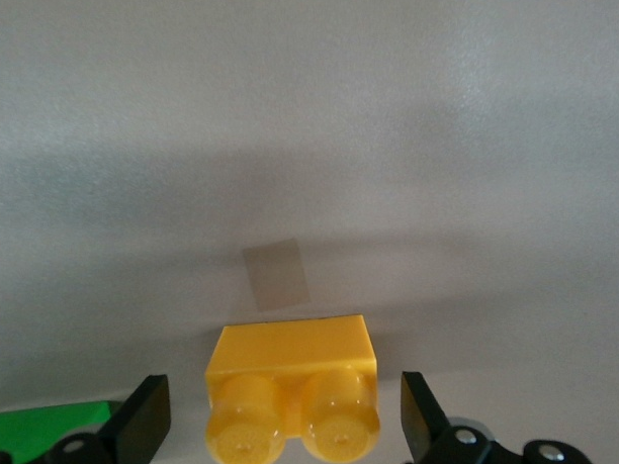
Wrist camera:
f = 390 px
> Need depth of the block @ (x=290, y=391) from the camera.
It's about 149 mm away.
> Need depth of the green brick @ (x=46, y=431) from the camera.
It's about 174 mm away.
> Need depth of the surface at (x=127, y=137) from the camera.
It's about 162 mm away.
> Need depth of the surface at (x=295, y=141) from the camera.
It's about 164 mm away.
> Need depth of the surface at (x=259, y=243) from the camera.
It's about 173 mm away.
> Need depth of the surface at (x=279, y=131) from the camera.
It's about 163 mm away.
